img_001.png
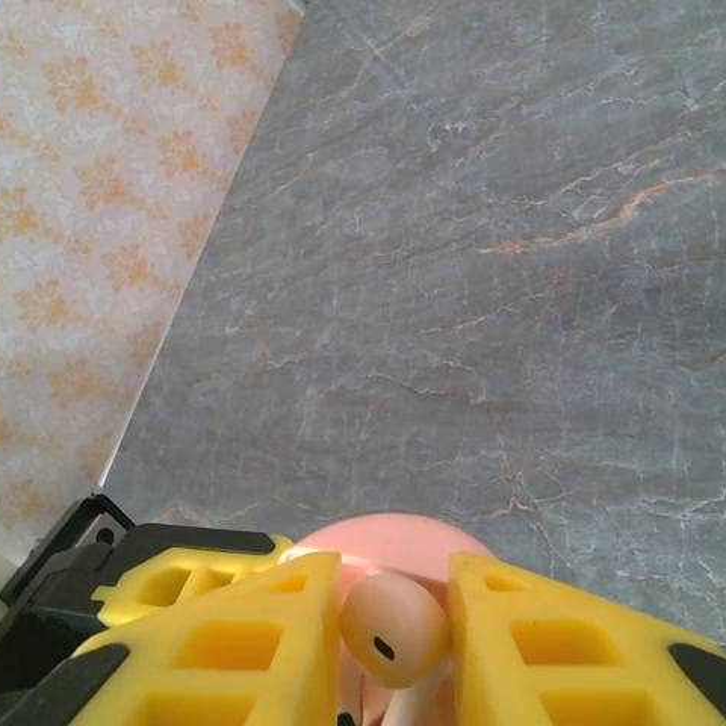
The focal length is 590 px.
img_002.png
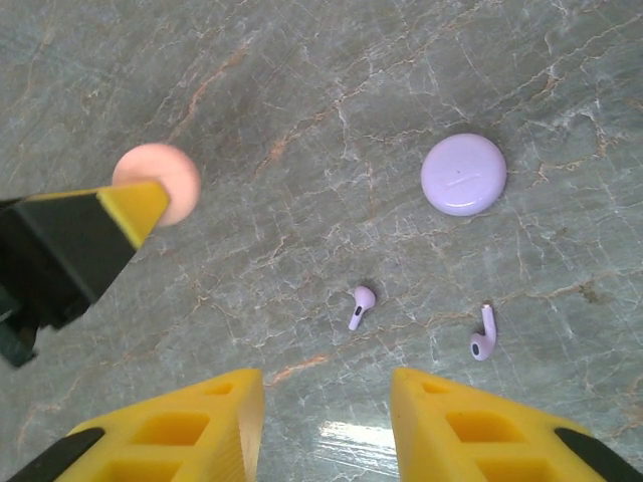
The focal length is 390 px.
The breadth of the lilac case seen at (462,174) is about 5 cm.
